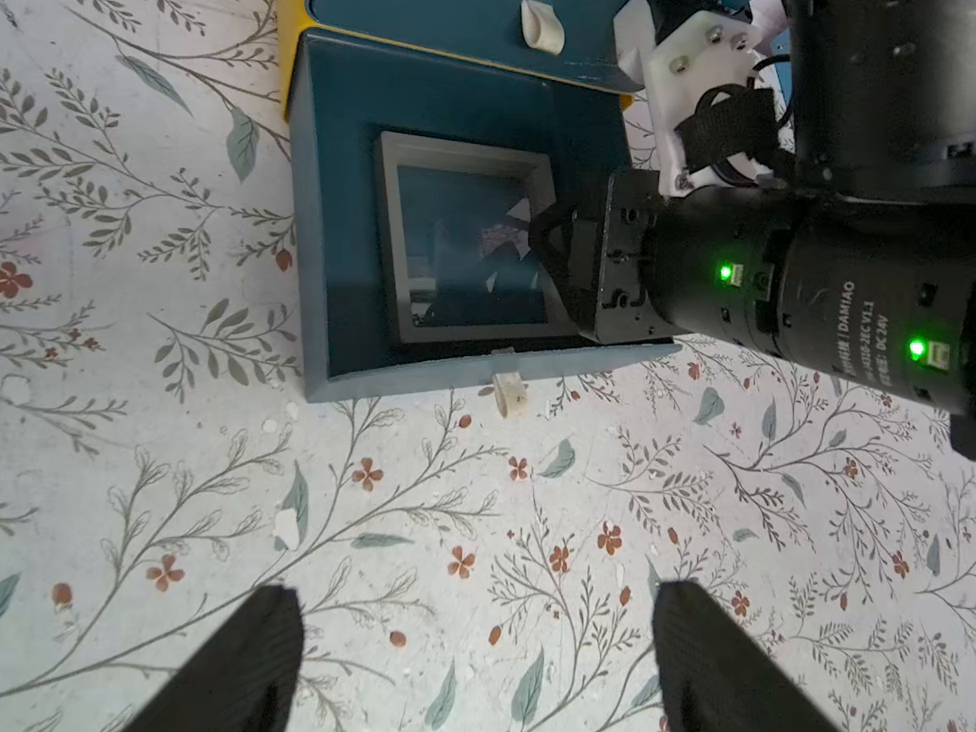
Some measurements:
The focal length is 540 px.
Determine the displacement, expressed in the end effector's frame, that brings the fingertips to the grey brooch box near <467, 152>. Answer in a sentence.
Move 1.3 cm to the left, 2.4 cm up and 24.5 cm forward.
